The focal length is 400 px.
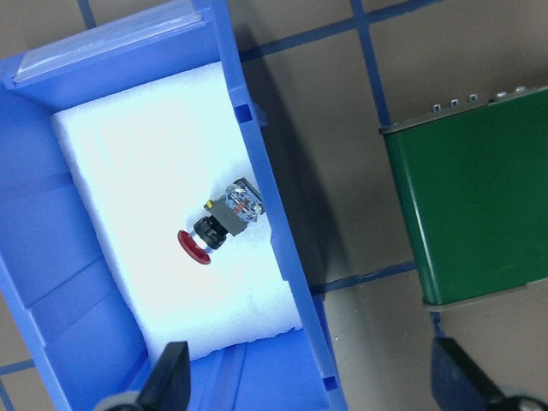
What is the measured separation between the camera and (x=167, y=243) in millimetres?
359

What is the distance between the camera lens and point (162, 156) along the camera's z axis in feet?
1.14

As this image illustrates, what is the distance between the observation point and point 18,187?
305 mm

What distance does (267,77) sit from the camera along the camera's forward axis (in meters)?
0.36

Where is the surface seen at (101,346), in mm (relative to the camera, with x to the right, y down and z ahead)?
(-154, 123, 344)

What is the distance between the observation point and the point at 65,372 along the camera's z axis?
0.30 metres

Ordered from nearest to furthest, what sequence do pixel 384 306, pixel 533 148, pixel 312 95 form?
pixel 533 148 → pixel 312 95 → pixel 384 306

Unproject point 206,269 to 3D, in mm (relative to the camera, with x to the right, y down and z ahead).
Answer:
(-65, 59, 361)

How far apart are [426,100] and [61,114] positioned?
325mm

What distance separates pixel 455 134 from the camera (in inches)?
11.75

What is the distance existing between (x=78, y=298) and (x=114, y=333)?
5.1 cm

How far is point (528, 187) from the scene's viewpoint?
30.5 centimetres

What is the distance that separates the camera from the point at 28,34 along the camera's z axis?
36.0cm

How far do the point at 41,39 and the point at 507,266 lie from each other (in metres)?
0.45

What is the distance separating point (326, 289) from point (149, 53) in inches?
10.35

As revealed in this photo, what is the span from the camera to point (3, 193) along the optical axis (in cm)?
29.1

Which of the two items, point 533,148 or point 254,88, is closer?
point 533,148

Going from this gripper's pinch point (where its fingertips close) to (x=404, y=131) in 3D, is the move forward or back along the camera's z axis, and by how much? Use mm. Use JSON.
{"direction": "forward", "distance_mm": 140}

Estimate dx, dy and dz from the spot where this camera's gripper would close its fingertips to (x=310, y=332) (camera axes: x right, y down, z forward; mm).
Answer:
(11, 31, 117)

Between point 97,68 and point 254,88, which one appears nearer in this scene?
point 97,68

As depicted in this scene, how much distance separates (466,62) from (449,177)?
117 millimetres

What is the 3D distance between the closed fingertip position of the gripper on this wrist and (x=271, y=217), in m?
0.12

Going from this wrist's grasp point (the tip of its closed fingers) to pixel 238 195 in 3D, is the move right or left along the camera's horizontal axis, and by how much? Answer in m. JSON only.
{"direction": "left", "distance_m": 0.046}

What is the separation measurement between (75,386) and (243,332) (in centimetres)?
14.3

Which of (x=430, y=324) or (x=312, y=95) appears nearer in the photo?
(x=312, y=95)

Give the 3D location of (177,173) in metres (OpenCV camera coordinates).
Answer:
(-0.088, -0.028, 0.349)

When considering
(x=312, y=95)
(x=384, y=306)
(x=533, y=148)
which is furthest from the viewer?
(x=384, y=306)
